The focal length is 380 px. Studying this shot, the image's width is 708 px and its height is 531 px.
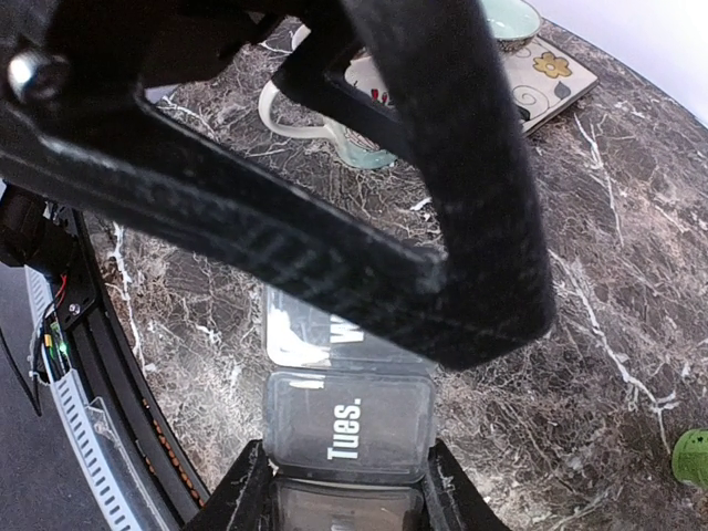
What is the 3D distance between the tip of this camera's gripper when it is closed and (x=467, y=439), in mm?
203

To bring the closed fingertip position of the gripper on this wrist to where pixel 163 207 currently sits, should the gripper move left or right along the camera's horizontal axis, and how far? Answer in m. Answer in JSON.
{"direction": "left", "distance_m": 0.022}

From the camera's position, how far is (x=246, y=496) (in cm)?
6.9

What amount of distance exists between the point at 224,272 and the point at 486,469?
286 mm

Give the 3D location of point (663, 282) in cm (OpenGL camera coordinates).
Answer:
(29.8, -1.5, -26.7)

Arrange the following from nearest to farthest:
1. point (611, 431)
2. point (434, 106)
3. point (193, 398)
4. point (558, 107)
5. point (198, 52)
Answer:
1. point (434, 106)
2. point (198, 52)
3. point (611, 431)
4. point (193, 398)
5. point (558, 107)

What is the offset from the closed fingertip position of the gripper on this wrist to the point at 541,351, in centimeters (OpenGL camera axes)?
(15.8, -1.6, -17.8)

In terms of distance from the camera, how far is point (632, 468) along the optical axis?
21.4cm

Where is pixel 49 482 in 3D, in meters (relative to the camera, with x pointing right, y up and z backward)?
(-0.330, -0.243, -0.287)

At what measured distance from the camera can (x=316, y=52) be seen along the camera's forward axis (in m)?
0.104

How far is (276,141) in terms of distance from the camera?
410 millimetres

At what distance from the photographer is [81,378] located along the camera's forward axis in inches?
12.96

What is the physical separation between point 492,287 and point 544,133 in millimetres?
397

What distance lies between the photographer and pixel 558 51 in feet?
1.240

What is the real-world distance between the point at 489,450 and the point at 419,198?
0.746 feet

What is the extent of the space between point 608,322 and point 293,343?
0.990 feet

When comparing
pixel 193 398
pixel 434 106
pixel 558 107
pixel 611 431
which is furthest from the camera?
pixel 558 107

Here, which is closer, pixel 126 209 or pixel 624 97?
pixel 126 209

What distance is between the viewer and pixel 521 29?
352mm

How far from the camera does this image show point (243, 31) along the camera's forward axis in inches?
3.09

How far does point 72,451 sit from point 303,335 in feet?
1.307

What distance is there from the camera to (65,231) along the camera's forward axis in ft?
1.358

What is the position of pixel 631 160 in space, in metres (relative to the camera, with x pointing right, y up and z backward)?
(0.314, 0.115, -0.321)

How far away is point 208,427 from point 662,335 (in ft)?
1.339

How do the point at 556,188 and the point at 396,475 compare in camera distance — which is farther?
the point at 556,188

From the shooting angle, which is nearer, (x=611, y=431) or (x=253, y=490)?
(x=253, y=490)

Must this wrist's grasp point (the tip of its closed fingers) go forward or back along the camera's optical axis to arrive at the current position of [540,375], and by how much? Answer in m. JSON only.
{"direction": "forward", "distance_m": 0.171}
